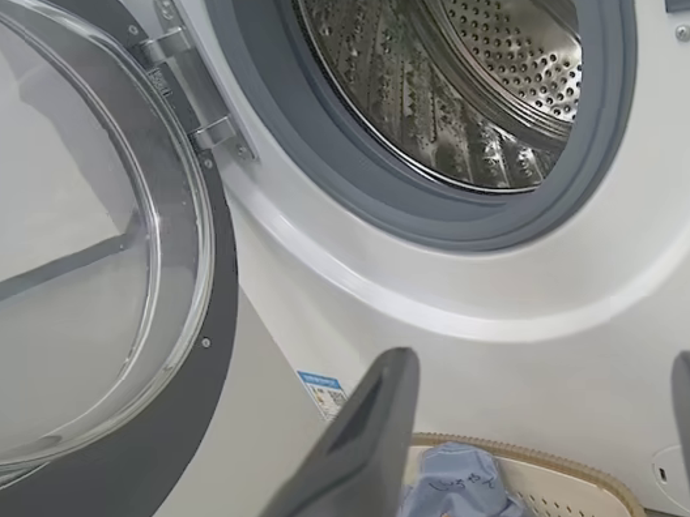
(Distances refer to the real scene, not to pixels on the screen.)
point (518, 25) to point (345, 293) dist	38.7 centimetres
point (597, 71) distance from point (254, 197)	36.7 centimetres
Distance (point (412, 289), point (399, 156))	12.7 centimetres
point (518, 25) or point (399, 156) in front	Point (399, 156)
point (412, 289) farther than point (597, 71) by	22.9 centimetres
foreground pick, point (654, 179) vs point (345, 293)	Point (654, 179)
